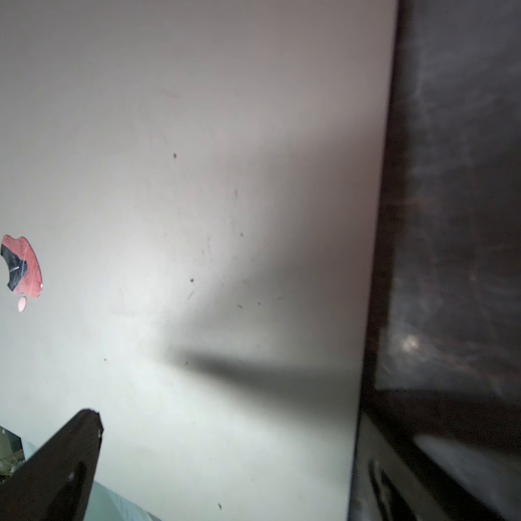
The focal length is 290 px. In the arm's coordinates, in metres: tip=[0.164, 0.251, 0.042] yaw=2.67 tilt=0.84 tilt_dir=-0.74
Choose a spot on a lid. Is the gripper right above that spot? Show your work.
Lid: pixel (147, 205)
Spot straight below the gripper: (249, 405)
Offset right in the image ≈ -0.033 m
Offset up in the image ≈ 0.063 m
Image right, in the arm's axes = (cos(yaw), sin(yaw)) = (cos(2.67), sin(2.67)) = (-0.891, 0.454)
Image up, in the arm's axes = (-sin(yaw), cos(yaw)) = (-0.454, -0.891)
Move = offset right × image right + offset up × image up = -0.033 × (-0.891, 0.454) + 0.063 × (-0.454, -0.891) = (0.001, -0.071) m
Target = tip + move = (0.164, 0.251) + (0.001, -0.071) = (0.165, 0.180) m
Length of the move = √(0.001² + (-0.071)²) = 0.071 m
Lined up (within 0.02 m)? 0.071 ≥ 0.02, so no
